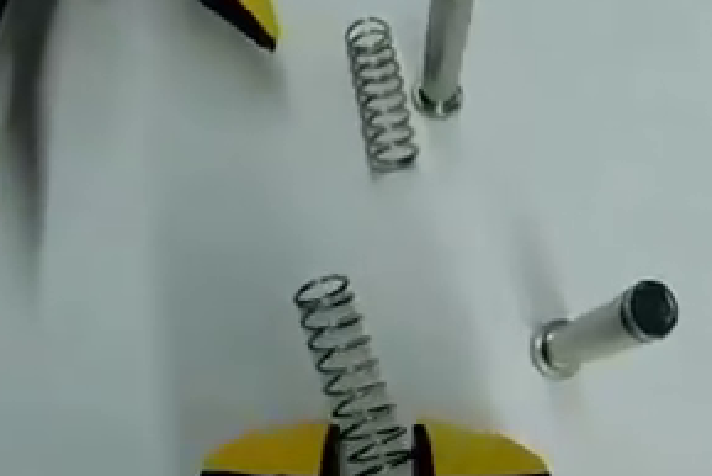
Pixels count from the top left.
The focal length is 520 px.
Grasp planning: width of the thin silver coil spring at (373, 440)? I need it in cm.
Close to 1.6 cm.

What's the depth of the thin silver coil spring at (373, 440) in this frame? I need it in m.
Looks like 0.129 m.

